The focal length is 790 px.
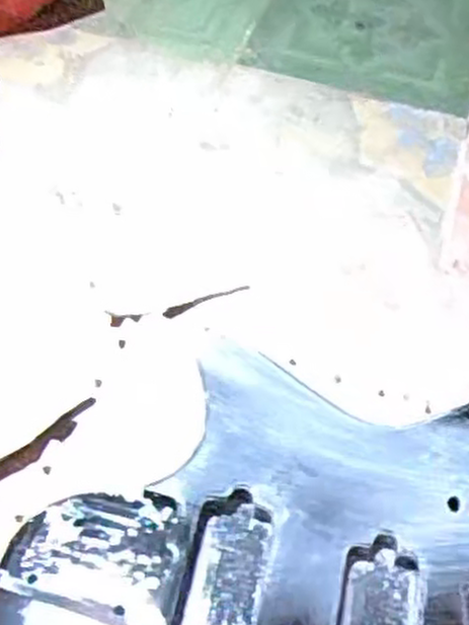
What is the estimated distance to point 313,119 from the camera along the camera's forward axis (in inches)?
46.53

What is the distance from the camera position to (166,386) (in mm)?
457

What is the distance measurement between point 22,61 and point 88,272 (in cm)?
41.2

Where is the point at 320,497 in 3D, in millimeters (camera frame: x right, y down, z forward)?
(44, 94, 406)

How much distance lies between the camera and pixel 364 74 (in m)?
1.24

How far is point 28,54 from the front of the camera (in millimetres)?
1257

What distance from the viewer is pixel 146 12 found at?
135.4 cm

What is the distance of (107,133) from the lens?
3.925 ft

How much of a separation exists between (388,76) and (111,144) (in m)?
0.45

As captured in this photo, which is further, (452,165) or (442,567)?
(452,165)

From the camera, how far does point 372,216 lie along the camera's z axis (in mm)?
1091

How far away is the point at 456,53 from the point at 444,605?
109.7 cm

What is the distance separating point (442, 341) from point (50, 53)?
76.7 centimetres

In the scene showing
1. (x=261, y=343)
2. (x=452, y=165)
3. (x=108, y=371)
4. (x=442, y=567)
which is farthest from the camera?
(x=452, y=165)

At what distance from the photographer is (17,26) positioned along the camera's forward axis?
4.139 ft

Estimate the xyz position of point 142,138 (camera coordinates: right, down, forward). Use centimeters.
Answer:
(-13.7, -26.1, 117.5)

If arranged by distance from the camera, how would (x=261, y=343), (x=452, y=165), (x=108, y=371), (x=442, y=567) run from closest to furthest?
(x=442, y=567), (x=108, y=371), (x=261, y=343), (x=452, y=165)

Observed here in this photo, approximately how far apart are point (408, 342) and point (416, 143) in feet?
1.11

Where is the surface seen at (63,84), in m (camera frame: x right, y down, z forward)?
(-0.269, -0.360, 1.247)

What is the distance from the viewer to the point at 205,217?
43.84 inches

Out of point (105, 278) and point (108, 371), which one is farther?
point (105, 278)

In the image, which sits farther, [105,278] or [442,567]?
[105,278]

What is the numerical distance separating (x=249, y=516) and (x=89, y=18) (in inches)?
43.91
